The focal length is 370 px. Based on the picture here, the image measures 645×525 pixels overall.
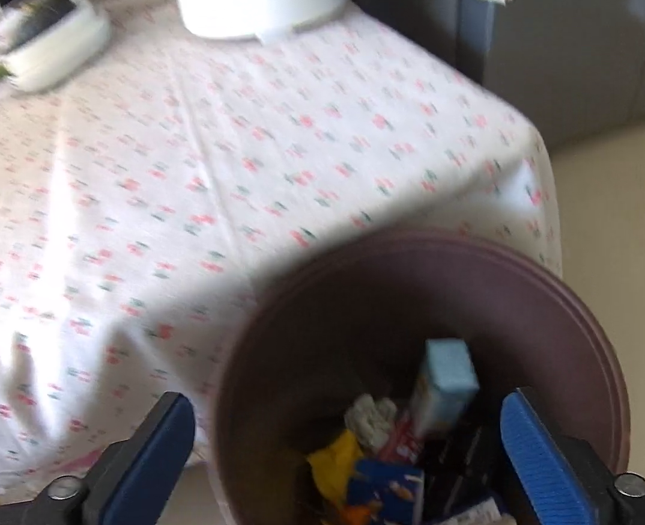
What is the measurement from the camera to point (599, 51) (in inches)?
20.52

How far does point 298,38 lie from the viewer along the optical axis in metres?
0.46

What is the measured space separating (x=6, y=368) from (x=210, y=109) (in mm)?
286

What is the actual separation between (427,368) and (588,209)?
1.446 ft

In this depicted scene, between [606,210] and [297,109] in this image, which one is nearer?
[297,109]

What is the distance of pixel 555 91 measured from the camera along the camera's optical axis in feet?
1.81

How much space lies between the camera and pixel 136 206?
0.30 meters

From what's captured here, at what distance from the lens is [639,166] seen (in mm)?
630

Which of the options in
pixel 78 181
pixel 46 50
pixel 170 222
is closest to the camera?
pixel 170 222

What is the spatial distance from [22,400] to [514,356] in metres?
0.39

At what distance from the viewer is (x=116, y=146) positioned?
35.9 cm

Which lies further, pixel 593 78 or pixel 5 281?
pixel 593 78

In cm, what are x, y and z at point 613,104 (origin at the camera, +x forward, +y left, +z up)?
(62.9, -55.2, 30.5)

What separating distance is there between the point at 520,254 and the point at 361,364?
0.628 ft

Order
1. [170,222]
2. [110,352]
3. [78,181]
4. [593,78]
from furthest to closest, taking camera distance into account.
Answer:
[593,78], [78,181], [170,222], [110,352]

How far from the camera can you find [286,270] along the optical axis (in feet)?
0.88

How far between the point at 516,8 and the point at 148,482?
0.58 m

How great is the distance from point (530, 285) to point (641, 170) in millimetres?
615

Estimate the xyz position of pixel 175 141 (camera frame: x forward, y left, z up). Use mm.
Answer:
(346, 130, 105)

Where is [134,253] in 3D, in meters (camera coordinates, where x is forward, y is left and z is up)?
(0.267, 0.128, 0.006)

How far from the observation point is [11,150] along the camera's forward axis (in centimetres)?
41.6

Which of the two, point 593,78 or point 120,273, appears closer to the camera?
point 120,273

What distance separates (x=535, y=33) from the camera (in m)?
0.46
